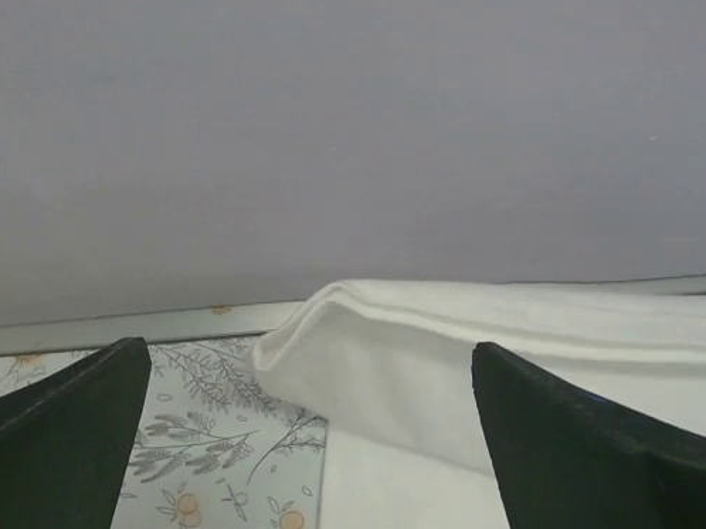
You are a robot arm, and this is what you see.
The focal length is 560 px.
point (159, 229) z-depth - 0.272 metres
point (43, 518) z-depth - 0.088 metres
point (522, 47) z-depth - 0.205 metres
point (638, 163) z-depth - 0.284 metres
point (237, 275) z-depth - 0.322 metres
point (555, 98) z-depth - 0.232 metres
